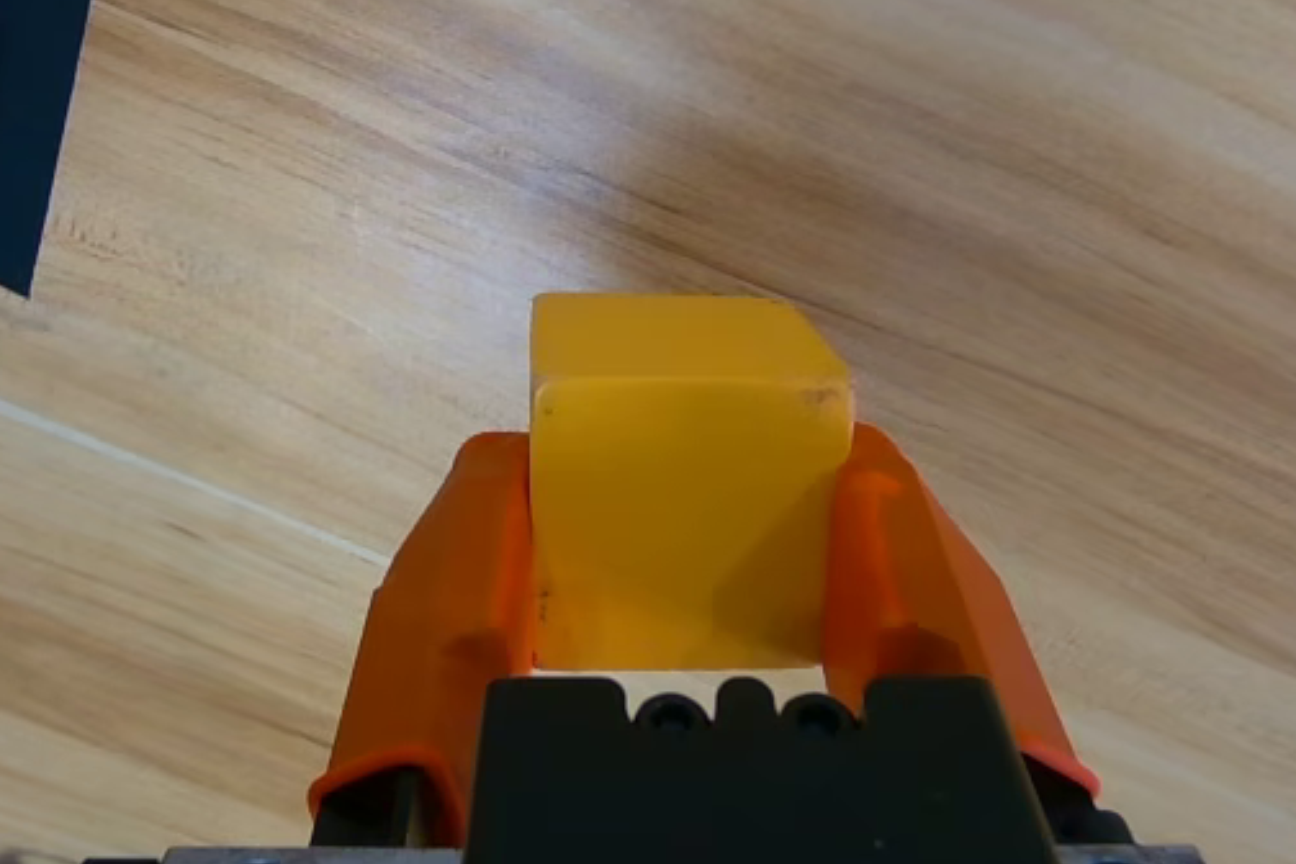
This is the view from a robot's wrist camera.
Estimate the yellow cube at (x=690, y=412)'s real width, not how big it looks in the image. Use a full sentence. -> The physical width of the yellow cube at (x=690, y=412) comes out to 0.038 metres.
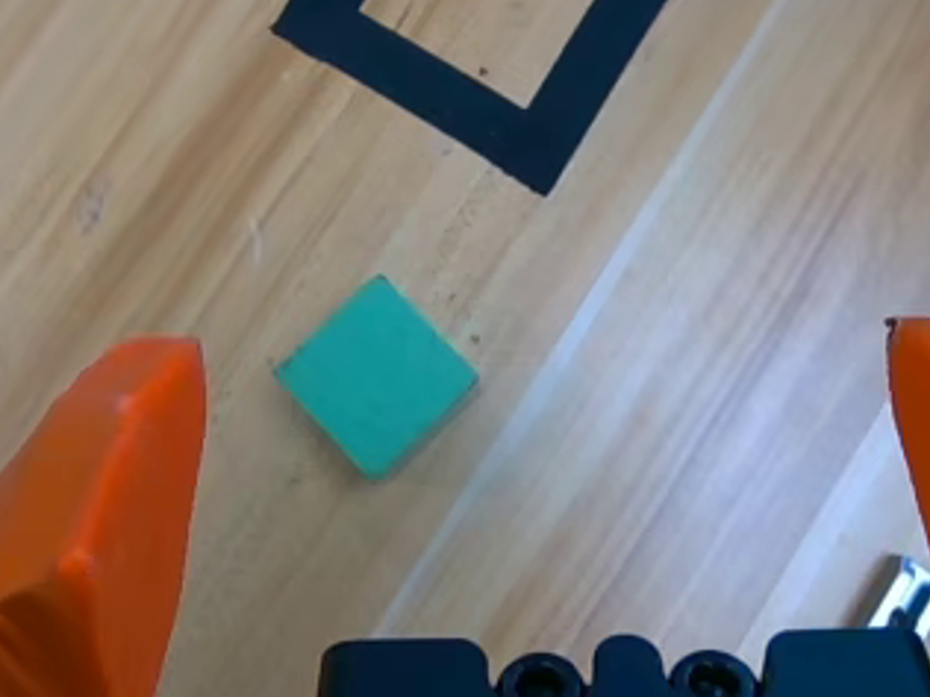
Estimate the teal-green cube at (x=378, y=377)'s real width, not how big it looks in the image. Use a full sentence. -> The physical width of the teal-green cube at (x=378, y=377) comes out to 0.039 metres.
